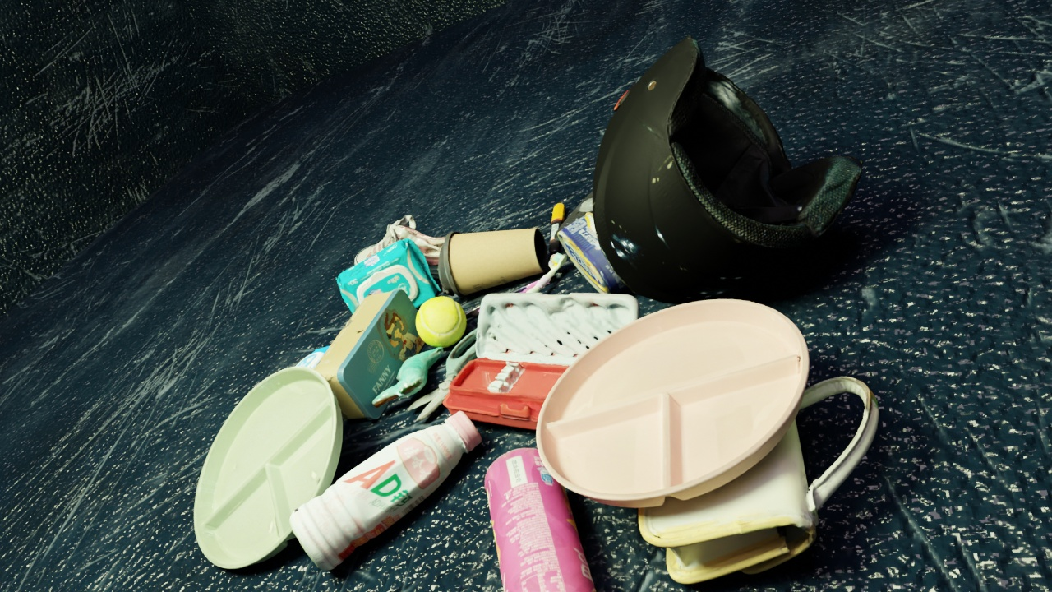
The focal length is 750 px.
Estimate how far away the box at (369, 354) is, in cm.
95.5
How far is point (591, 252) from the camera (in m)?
0.90
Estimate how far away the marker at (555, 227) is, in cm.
109.2
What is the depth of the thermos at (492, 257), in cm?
103.0
